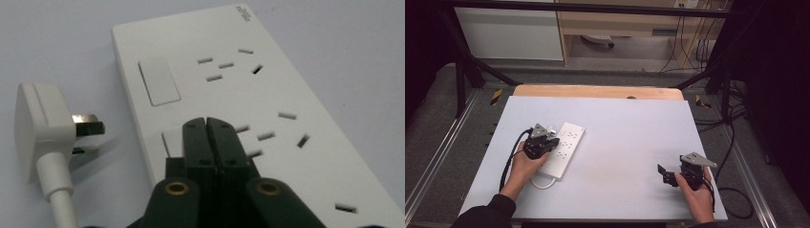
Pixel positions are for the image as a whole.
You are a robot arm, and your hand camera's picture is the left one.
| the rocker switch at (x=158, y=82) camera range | 0.14 metres. |
